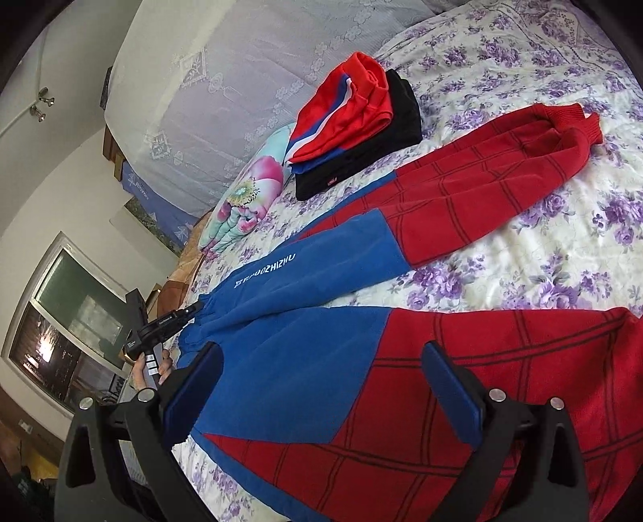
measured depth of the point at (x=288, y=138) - 27.4 inches
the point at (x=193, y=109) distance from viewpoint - 28.9 inches
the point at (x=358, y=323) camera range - 6.7 inches
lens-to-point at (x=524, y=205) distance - 4.7 inches
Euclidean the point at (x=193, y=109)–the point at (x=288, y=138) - 19.0 inches
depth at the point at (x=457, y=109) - 10.7 inches
